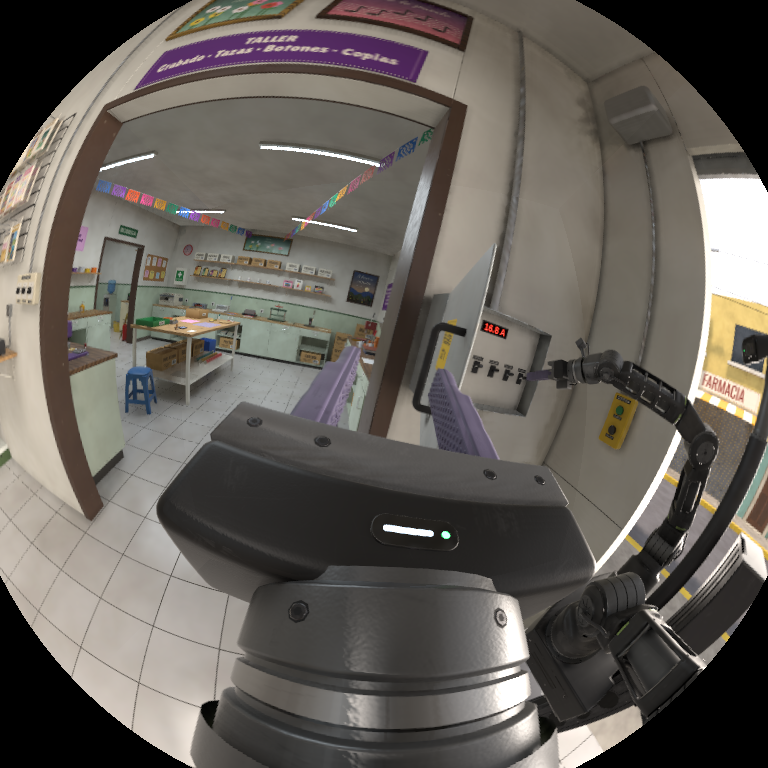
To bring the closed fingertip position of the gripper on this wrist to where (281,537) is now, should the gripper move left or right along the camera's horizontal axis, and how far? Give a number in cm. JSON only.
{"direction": "left", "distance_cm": 2.7}

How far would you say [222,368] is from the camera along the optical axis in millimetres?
3962

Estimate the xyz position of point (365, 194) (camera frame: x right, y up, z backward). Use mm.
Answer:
(-228, 2340, -2594)

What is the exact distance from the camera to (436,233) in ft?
2.185

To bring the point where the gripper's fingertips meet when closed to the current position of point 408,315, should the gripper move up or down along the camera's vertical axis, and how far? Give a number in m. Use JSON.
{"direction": "up", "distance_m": 0.190}

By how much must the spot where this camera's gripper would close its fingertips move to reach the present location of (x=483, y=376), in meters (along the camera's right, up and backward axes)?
(0.310, 0.016, -0.600)

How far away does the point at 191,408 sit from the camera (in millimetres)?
2421

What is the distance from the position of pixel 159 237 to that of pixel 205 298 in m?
2.021

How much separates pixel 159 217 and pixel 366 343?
221.08 inches

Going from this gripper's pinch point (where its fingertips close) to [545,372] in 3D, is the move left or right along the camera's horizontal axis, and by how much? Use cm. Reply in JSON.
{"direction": "right", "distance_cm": 44.8}

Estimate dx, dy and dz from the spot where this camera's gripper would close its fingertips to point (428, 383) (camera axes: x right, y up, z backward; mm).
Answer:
(96, -7, -414)

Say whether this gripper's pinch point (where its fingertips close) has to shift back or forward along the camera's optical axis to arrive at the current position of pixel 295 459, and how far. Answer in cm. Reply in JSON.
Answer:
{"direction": "back", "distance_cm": 12.6}

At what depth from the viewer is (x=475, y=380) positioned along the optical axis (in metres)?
0.783

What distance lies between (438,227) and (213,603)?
184.0 centimetres

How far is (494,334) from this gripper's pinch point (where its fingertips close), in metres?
0.672

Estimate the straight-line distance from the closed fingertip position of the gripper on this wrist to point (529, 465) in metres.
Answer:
0.121

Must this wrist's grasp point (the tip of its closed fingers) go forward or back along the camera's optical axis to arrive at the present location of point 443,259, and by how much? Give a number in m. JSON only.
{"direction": "forward", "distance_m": 0.520}

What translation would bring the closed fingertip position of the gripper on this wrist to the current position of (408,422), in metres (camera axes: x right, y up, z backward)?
(0.072, -0.135, -0.658)

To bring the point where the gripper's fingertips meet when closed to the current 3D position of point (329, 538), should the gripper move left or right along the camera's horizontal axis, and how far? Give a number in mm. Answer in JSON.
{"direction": "left", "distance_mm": 19}

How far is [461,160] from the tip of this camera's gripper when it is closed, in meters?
0.884
